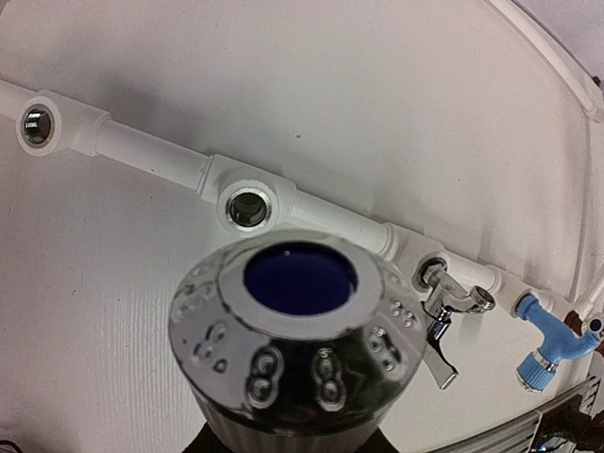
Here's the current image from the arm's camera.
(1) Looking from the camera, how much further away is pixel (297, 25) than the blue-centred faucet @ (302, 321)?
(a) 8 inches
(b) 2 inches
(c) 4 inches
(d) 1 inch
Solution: (a) 8 inches
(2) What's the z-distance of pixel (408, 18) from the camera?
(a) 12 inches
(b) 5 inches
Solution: (a) 12 inches
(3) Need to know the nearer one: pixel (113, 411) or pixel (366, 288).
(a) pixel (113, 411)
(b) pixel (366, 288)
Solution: (b) pixel (366, 288)
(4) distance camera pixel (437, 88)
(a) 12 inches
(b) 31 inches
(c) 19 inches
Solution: (a) 12 inches
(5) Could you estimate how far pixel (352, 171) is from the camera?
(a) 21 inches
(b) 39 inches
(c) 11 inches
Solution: (c) 11 inches
